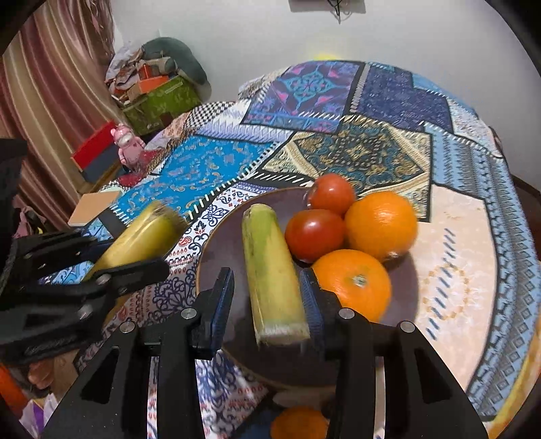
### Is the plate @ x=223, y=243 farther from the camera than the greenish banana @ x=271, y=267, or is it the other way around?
The plate

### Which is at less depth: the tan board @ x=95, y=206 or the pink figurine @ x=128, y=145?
The tan board

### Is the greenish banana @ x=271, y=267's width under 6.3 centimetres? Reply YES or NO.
YES

